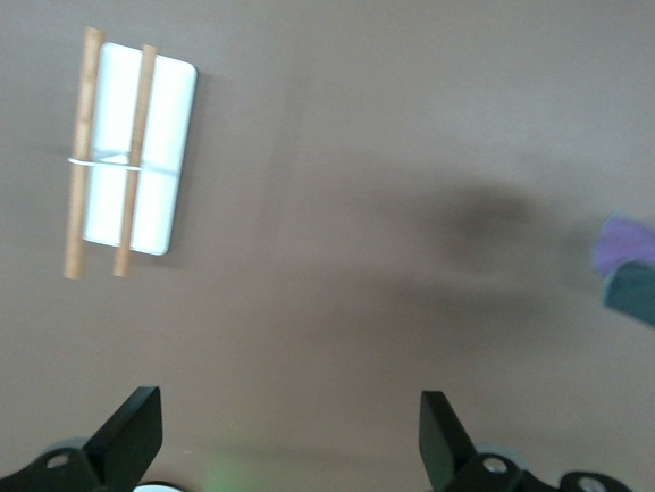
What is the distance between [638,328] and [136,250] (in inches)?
29.13

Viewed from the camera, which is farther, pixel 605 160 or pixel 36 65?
pixel 605 160

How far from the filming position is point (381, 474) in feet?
2.281

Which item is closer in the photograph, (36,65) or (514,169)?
(36,65)

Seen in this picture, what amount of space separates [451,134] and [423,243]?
14.7cm

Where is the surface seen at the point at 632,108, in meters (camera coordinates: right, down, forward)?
(0.402, -0.181, 0.584)

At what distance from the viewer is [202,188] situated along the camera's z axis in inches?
21.82

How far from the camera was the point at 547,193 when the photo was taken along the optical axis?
1.976 ft

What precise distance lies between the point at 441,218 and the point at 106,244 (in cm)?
44.1

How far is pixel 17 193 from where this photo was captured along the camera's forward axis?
533 millimetres

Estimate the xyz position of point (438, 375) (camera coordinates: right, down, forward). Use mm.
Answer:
(166, 193, 657)

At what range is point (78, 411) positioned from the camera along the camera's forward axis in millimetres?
617

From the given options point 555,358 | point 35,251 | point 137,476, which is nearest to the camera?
point 137,476

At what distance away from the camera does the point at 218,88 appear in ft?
1.727

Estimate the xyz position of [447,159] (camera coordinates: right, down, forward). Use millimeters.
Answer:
(157, -112, 577)

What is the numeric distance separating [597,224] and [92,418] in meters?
0.771

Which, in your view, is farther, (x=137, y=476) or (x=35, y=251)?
(x=35, y=251)

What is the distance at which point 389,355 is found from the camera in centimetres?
64.1

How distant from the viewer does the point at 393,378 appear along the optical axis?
65.2cm

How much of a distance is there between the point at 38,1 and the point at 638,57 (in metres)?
0.727

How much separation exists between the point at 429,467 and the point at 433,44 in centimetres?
52.0

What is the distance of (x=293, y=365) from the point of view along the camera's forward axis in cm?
63.0

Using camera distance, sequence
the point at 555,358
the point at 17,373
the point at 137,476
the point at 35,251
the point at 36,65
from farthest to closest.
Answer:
the point at 555,358, the point at 17,373, the point at 35,251, the point at 36,65, the point at 137,476
